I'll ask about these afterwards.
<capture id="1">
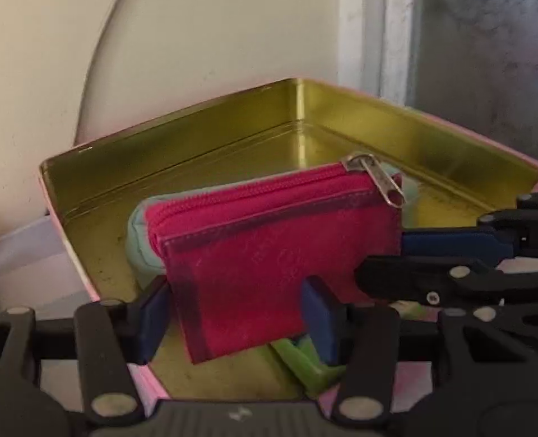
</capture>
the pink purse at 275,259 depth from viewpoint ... 12.9 cm.
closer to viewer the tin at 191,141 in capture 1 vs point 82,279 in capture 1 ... Point 82,279 in capture 1.
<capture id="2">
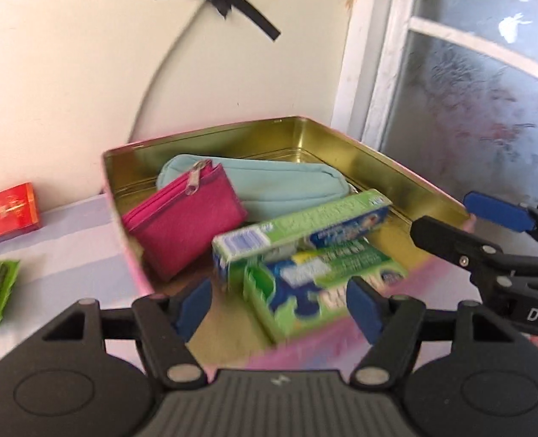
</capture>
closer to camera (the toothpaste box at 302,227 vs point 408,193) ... The toothpaste box at 302,227.
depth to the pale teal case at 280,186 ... 35.2 cm.
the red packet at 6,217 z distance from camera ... 27.2 cm.
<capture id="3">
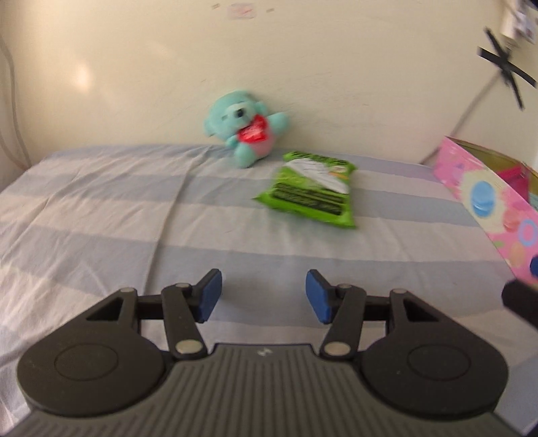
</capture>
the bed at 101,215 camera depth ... 21.8 cm.
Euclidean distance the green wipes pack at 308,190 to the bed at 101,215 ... 20.7 cm.
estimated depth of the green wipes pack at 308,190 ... 22.6 cm.
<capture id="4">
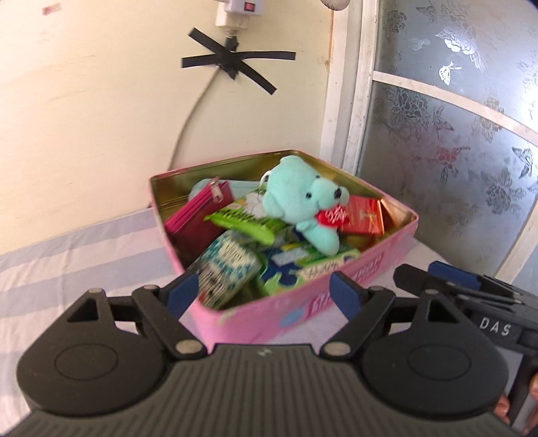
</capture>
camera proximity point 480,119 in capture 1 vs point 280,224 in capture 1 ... Point 280,224 in capture 1.
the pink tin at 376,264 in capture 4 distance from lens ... 26.0 cm.
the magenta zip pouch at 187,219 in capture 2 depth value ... 25.5 cm.
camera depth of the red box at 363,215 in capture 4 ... 33.0 cm.
